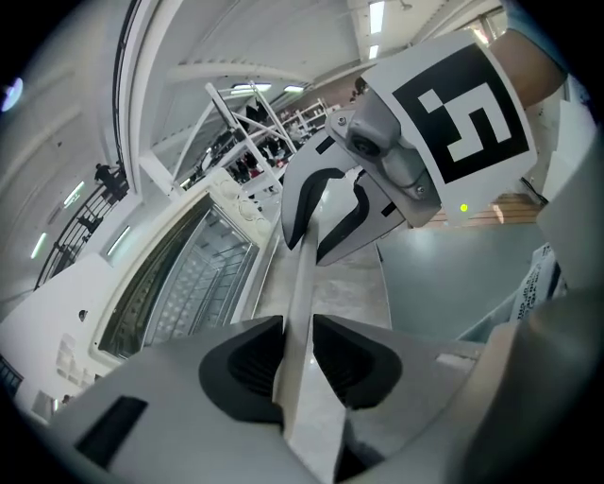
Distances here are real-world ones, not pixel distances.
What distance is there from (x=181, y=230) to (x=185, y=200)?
0.053 meters

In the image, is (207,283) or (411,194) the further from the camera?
(207,283)

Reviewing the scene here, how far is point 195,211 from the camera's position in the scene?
23.6 cm

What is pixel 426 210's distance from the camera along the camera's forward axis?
0.085 m

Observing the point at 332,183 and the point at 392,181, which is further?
the point at 332,183

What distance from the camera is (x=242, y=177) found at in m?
2.104

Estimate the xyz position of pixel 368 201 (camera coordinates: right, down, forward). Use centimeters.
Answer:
(5.2, -3.2, 10.1)

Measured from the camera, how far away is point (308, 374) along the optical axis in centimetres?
17.6

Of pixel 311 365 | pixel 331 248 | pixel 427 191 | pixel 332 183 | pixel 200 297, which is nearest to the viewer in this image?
pixel 427 191

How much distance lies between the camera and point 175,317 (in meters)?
0.302

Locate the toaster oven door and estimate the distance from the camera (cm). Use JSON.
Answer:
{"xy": [178, 284], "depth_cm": 34.2}

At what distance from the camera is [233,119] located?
82.3cm

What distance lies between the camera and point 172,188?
5.951 ft

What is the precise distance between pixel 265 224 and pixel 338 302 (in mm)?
266

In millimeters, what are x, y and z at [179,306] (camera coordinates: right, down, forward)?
(-353, 184, 324)

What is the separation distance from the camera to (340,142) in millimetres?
86

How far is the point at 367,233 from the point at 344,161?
0.060 m

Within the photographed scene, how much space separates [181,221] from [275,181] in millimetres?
1157
